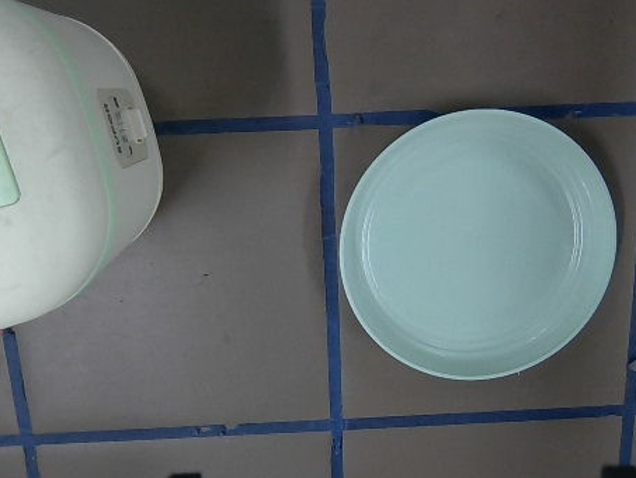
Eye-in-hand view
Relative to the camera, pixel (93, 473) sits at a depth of 53.6 cm.
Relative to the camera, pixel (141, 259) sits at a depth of 49.2 cm.
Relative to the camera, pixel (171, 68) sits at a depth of 45.9 cm.
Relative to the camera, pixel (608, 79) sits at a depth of 45.3 cm.
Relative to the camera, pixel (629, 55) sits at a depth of 44.8 cm.
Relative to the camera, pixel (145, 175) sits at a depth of 39.7 cm.
